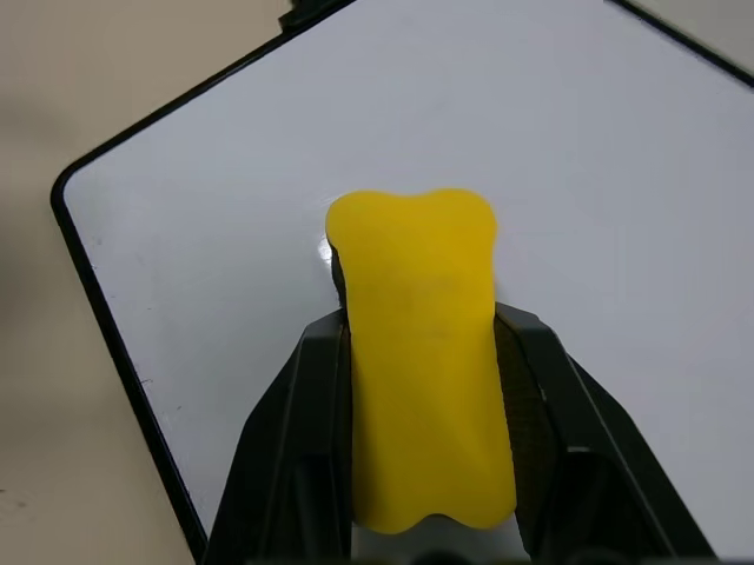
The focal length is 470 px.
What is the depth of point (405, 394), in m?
0.084
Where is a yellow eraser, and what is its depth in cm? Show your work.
Pixel: (415, 253)
Edges: (408, 196), (431, 513)
Size in pixels = sqrt((431 - 408)**2 + (513 - 196)**2) = 318 px
Physical size ~ 6.1 cm
Distance from the camera = focal length * physical size / size in pixels = 470 * 6.1 / 318 = 9.0 cm
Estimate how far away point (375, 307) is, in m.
0.091
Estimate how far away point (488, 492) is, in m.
0.079
